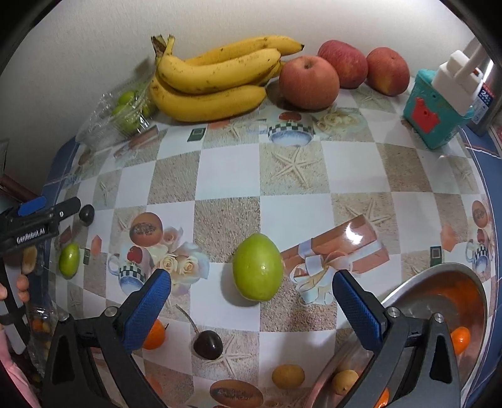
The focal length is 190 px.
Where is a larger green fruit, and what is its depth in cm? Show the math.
Position in the image: (257, 267)
Edges: (232, 269), (283, 265)
Size in the image = √((283 - 232)² + (269 - 265)²) = 51 px
Actual size ≈ 3.7 cm
Distance from the camera = focal length · actual size / size in the image = 190 · 3.7 / 51 = 13.8 cm
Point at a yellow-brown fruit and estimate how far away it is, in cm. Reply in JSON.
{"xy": [288, 375], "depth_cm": 11.1}
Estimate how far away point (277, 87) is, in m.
0.231
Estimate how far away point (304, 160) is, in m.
0.184
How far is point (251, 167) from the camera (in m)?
0.192
